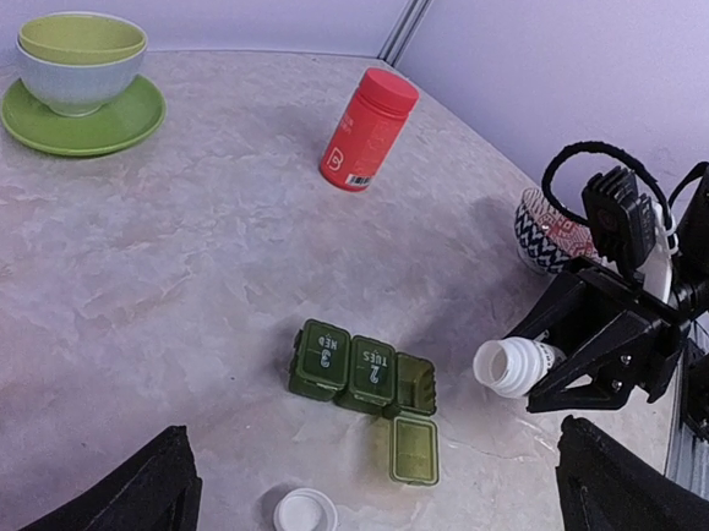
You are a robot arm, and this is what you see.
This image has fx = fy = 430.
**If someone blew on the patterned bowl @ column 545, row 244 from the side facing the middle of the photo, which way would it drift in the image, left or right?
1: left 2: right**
2

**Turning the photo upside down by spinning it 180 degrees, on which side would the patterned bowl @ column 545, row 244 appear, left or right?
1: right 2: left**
2

